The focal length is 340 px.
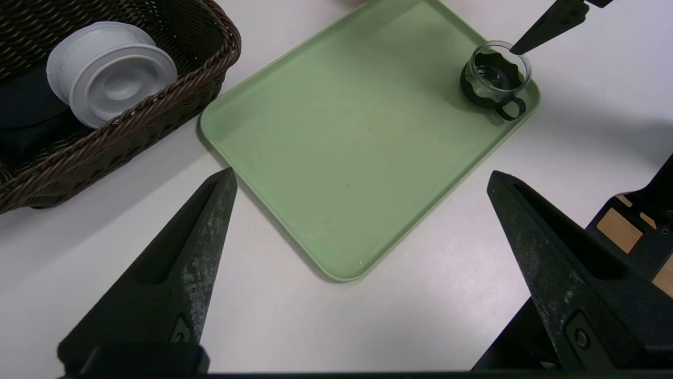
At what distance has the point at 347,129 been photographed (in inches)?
16.45

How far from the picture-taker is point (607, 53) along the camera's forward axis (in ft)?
1.630

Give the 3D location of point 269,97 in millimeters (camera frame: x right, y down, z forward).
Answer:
(-82, -118, 424)

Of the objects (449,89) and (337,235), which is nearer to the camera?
(337,235)

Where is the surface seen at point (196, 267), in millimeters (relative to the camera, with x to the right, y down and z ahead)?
(-36, 19, 86)

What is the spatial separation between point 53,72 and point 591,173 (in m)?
0.603

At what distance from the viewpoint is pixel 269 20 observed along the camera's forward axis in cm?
46.8

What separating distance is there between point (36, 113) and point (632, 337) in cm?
46.5

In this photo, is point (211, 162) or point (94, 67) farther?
point (211, 162)

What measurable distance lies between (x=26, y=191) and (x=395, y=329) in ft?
1.151

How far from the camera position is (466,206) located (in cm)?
40.0

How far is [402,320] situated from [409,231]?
0.311 feet

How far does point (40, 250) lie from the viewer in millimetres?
347

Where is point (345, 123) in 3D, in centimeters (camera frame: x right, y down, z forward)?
(1.1, -8.4, 42.1)

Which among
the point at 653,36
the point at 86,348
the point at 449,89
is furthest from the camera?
the point at 653,36

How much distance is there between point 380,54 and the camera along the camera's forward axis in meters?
0.461

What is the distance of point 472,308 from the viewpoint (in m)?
0.361

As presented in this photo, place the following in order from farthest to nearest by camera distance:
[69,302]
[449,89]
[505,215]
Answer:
1. [449,89]
2. [69,302]
3. [505,215]

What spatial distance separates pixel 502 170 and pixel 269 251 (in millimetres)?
298

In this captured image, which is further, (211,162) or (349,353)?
(211,162)

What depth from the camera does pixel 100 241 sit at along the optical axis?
354mm

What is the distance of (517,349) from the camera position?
35.3cm

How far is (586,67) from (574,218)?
0.239 meters
